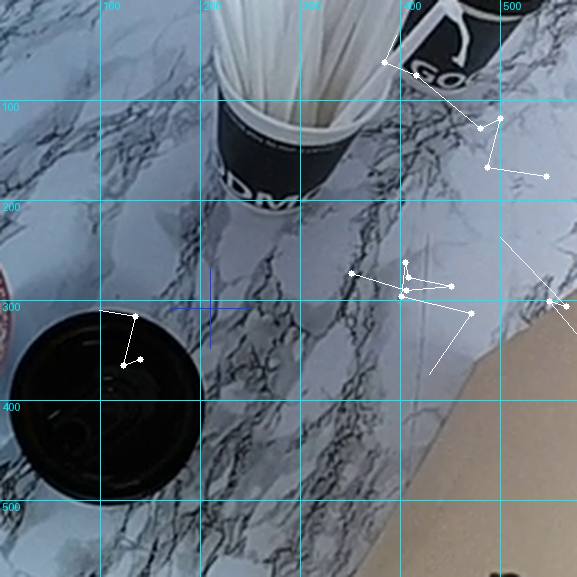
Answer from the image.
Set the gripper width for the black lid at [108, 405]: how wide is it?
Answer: 89 mm
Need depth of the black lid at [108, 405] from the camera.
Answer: 356 mm
